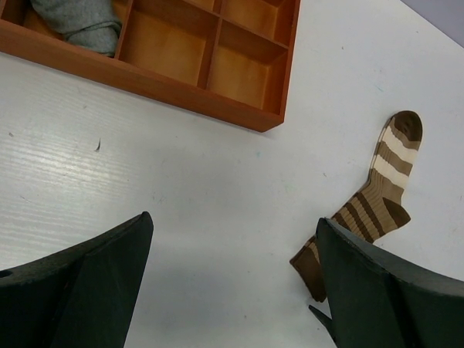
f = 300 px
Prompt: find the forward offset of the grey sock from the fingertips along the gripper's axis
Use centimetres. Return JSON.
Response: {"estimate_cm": 18.4}

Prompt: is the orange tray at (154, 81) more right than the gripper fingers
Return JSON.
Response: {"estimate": false}

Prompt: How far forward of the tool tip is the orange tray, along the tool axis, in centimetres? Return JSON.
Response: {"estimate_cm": 17.1}

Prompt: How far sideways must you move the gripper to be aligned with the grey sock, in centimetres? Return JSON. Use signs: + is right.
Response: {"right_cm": -13.8}

